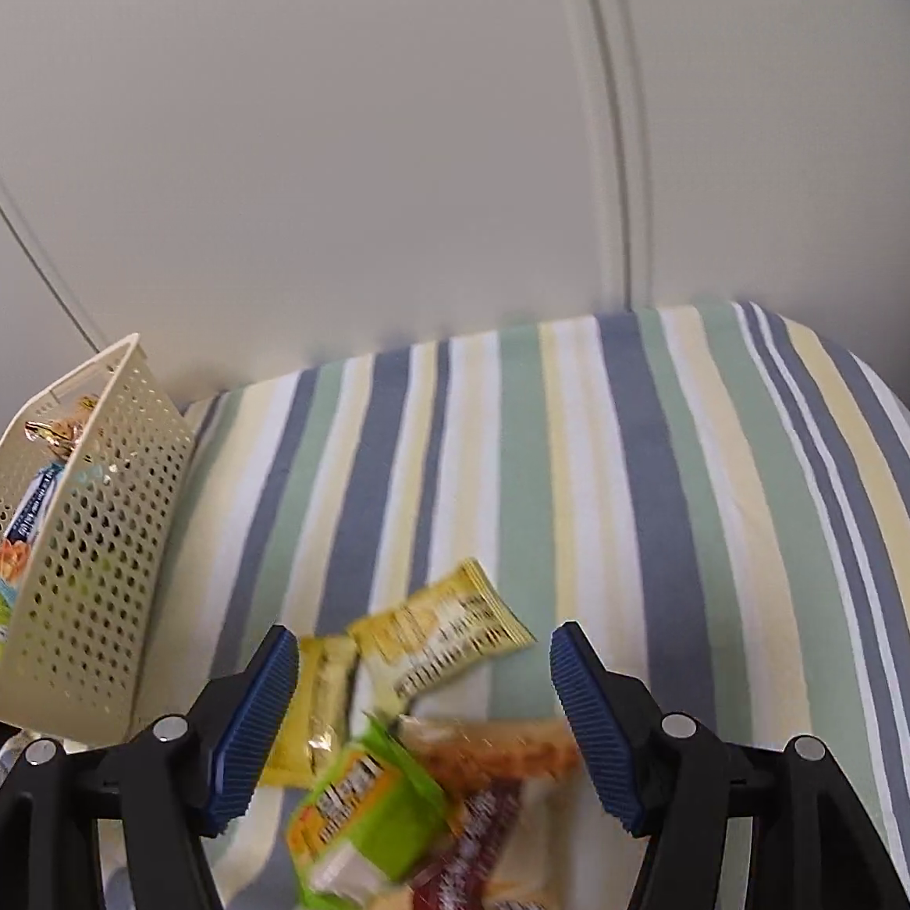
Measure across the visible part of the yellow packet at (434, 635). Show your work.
True size ≈ 7.1 cm
Endpoints: (368, 671), (502, 600)
Size in the image = sqrt((502 - 368)^2 + (671 - 600)^2) = 152 px
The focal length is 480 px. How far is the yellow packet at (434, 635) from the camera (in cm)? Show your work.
Distance = focal length * true size / size in the image = 480 * 7.1 / 152 = 22.4 cm
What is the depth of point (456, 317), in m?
0.33
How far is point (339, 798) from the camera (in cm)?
16.1
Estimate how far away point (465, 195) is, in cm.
25.7
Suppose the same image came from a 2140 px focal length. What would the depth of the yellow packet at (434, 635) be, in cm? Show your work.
Distance = focal length * true size / size in the image = 2140 * 7.1 / 152 = 100.0 cm
